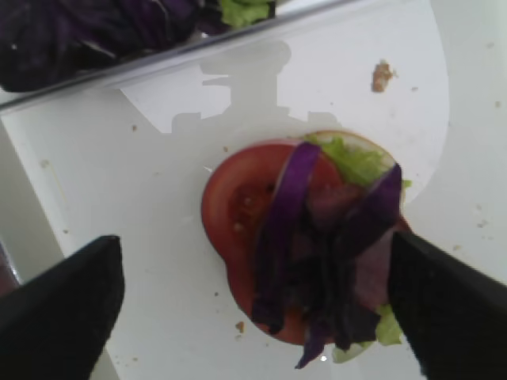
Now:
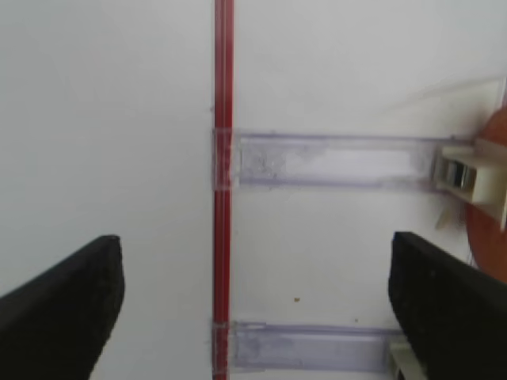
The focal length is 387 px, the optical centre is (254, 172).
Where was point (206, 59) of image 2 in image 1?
out of view
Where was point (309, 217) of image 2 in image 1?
out of view
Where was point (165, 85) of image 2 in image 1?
out of view
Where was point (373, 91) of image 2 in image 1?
out of view
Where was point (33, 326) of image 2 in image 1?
on the gripper
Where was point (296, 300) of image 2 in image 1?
out of view
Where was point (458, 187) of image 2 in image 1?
out of view
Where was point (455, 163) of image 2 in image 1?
out of view
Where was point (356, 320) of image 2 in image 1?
out of view
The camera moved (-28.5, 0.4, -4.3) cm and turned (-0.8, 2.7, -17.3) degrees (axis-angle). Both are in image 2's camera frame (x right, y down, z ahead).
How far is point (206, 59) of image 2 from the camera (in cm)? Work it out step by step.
Match in image 1: out of view, so can't triangulate
Estimated depth: about 22.2 cm
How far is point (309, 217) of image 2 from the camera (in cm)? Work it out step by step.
Match in image 1: out of view, so can't triangulate
Estimated depth: about 24.7 cm
